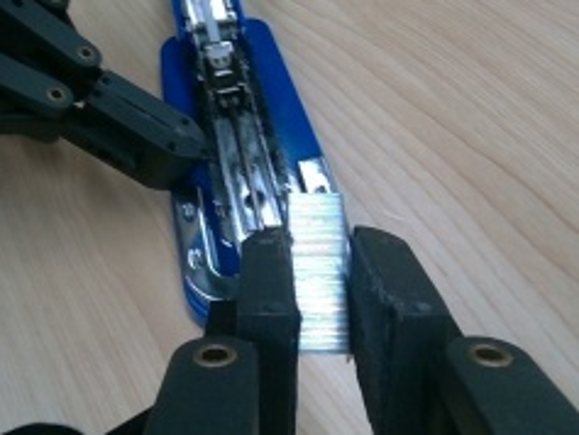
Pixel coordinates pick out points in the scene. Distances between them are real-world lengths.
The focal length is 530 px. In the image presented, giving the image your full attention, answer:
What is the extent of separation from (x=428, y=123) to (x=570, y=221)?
0.204ft

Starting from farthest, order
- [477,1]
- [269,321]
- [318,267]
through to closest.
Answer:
1. [477,1]
2. [318,267]
3. [269,321]

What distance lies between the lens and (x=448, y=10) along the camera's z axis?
0.242 m

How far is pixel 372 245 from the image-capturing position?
0.298ft

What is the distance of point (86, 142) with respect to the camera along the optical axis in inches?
6.37

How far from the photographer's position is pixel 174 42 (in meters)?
0.226

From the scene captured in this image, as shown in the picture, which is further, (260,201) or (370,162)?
(370,162)

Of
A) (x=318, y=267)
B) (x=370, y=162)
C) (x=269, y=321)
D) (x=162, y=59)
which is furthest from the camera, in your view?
(x=162, y=59)

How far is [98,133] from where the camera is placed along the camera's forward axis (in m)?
0.161

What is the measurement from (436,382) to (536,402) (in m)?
0.015

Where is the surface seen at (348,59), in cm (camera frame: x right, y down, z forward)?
(2.5, -6.7, 23.0)

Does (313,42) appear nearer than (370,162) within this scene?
No

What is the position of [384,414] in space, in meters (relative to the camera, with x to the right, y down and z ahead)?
(0.014, 0.029, 0.076)

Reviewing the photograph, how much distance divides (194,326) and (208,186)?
4.6cm

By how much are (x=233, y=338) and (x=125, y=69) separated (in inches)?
7.70

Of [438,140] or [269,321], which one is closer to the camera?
[269,321]

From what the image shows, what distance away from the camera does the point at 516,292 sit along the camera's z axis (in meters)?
0.171

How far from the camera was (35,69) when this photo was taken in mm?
168

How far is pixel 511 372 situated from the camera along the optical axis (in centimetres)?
6.5

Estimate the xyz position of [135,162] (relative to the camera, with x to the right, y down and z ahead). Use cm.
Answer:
(-4.8, -1.7, 16.6)

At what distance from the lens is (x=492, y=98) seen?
0.701 ft

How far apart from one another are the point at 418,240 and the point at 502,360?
116 millimetres
